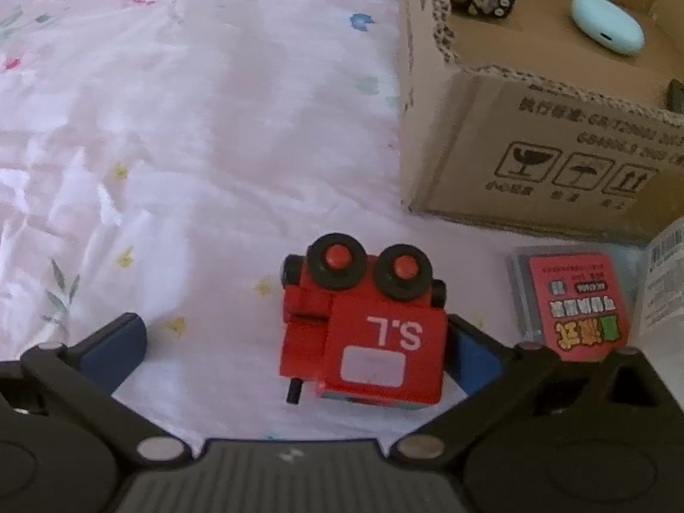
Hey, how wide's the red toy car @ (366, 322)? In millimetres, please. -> approx. 48 mm
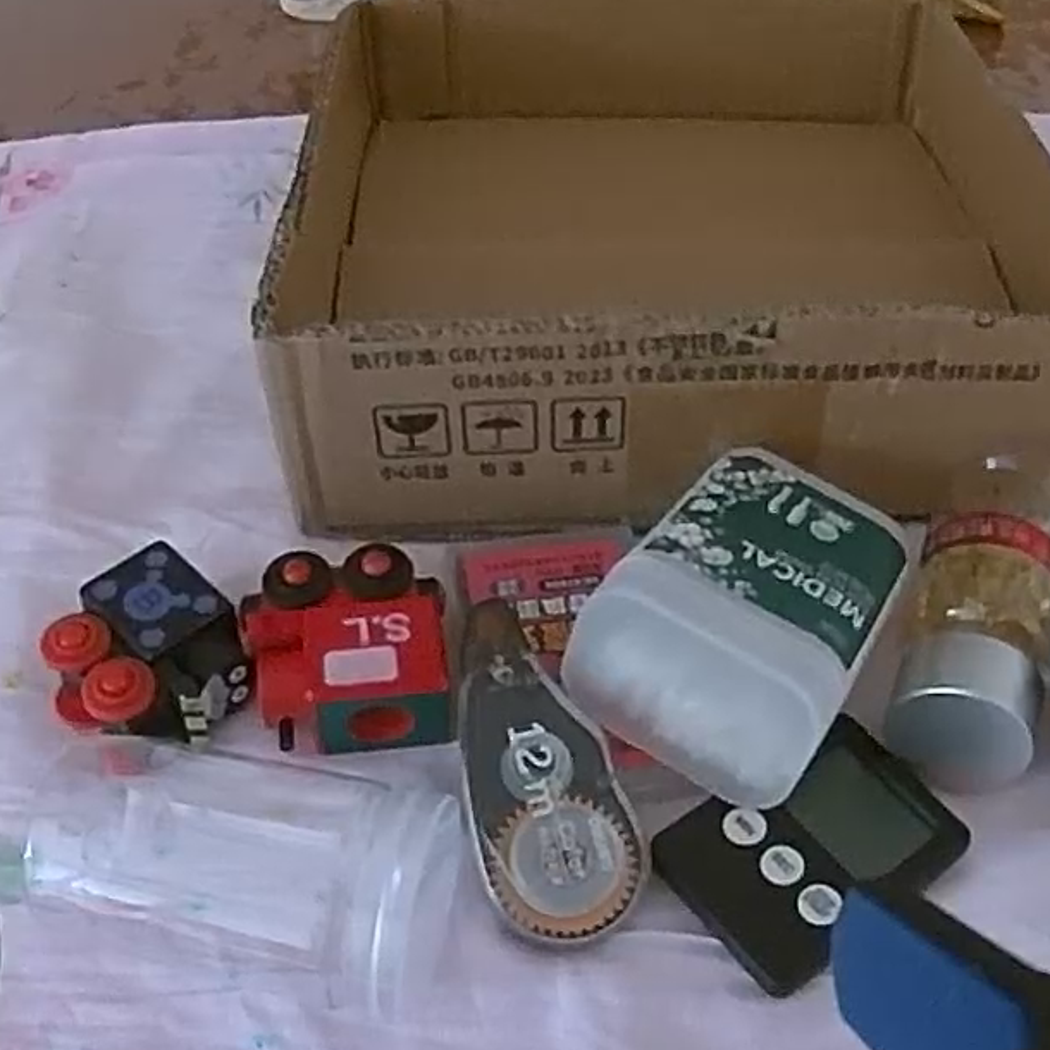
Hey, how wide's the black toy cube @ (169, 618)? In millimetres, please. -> approx. 28 mm
